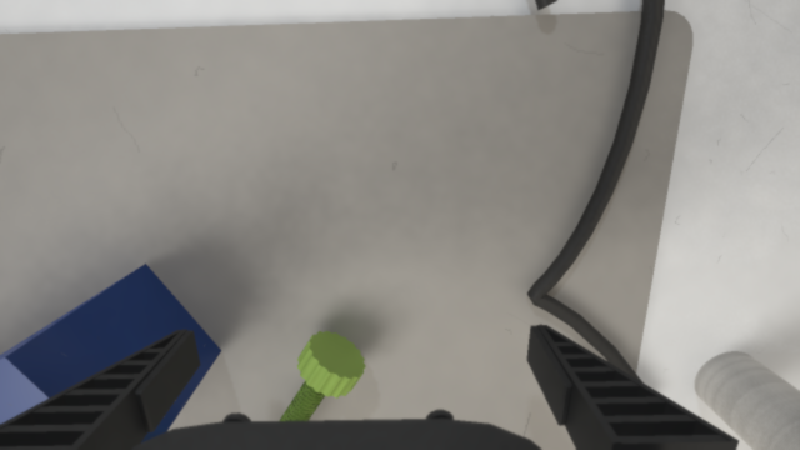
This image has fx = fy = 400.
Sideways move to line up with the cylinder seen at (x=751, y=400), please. right: 143 millimeters
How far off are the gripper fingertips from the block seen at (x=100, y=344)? 78 millimeters
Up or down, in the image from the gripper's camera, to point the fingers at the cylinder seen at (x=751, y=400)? down
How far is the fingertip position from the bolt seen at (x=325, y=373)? 31 millimeters
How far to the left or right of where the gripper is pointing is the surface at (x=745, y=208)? right: 142 millimeters
